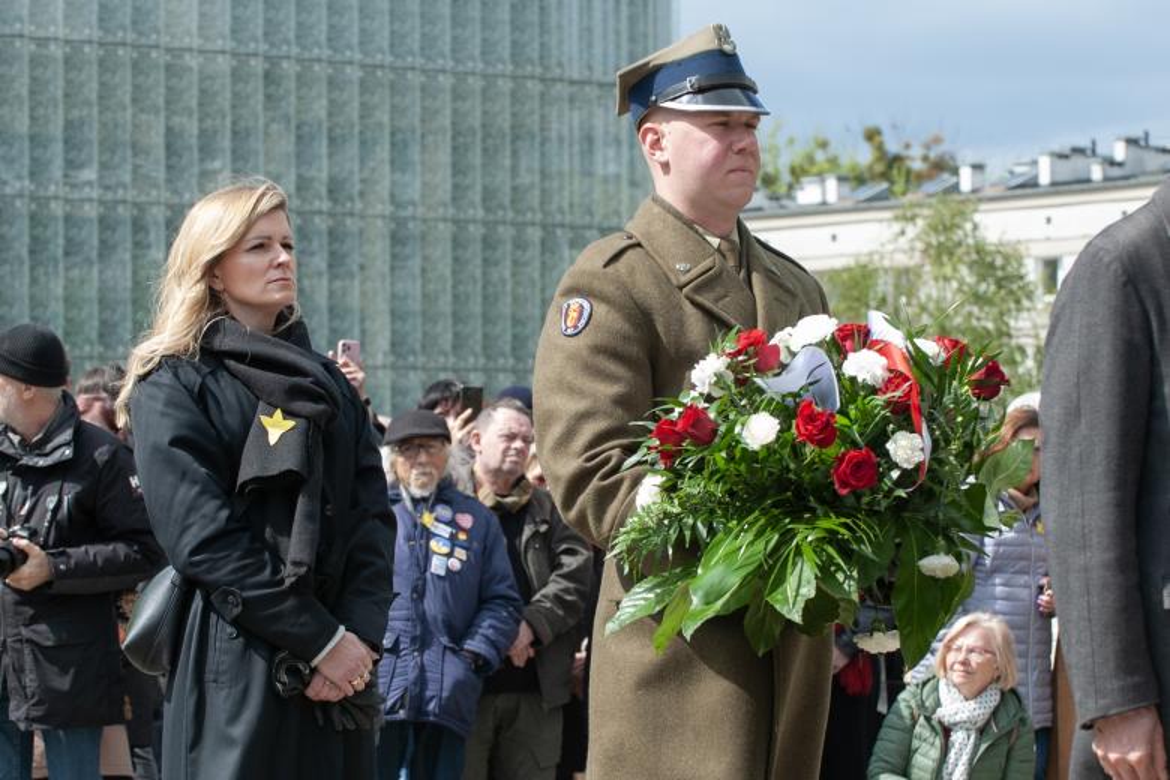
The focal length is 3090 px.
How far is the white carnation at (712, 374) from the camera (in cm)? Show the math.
Edges: (714, 353), (714, 397)
Actual span ≈ 9.5 cm
Span in the image = 397 − 353 = 44 px
Distance from the camera = focal length × actual span ÷ span in the image = 3090 × 9.5 ÷ 44 = 667.2 cm
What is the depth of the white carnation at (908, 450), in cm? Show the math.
Edges: (885, 446), (925, 446)
Actual span ≈ 8.1 cm
Span in the image = 925 − 885 = 40 px
Distance from the camera = focal length × actual span ÷ span in the image = 3090 × 8.1 ÷ 40 = 625.7 cm
